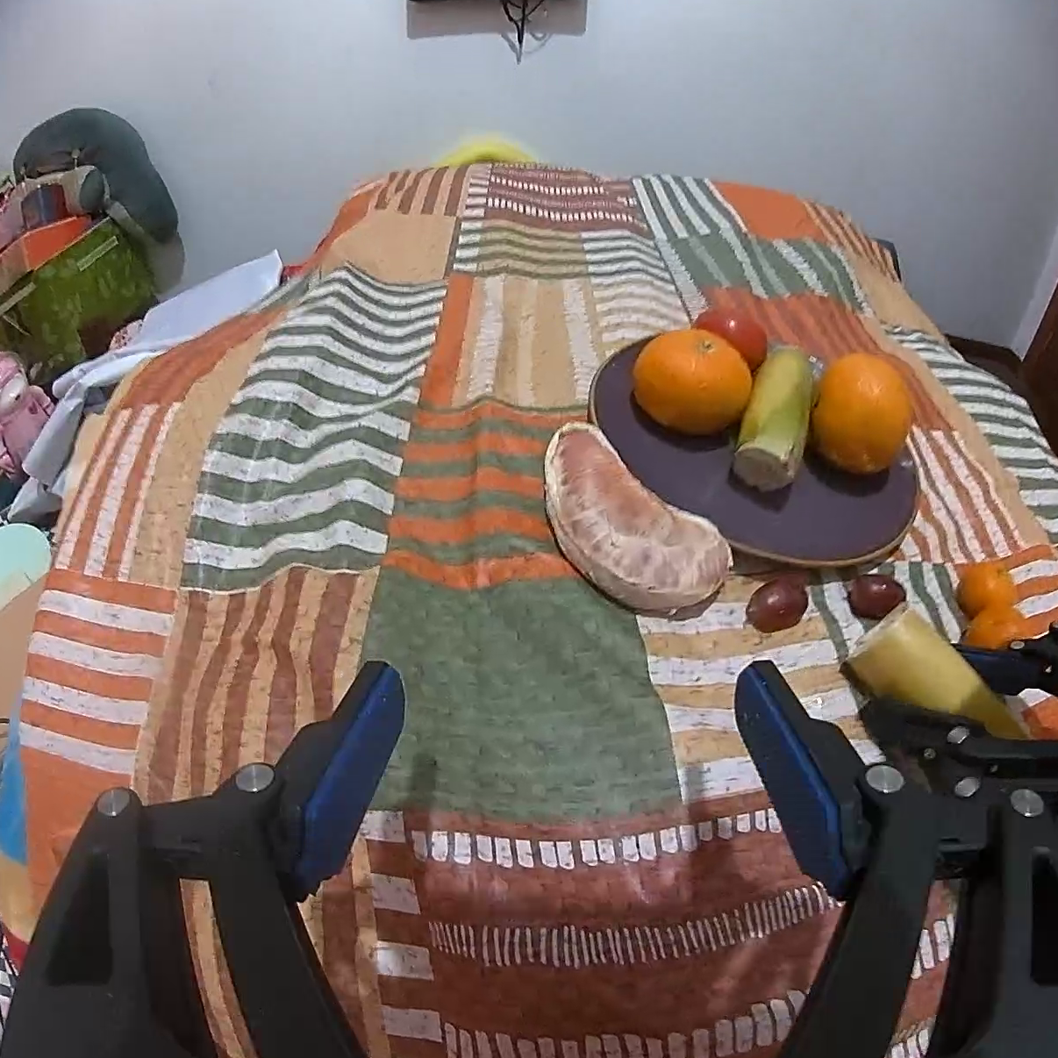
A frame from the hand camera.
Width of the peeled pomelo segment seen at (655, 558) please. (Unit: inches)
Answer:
The physical width of the peeled pomelo segment seen at (655, 558) comes out to 1.8in.
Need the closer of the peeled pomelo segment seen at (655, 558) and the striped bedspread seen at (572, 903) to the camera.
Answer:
Looking at the peeled pomelo segment seen at (655, 558) and the striped bedspread, what sits nearer the lens is the striped bedspread.
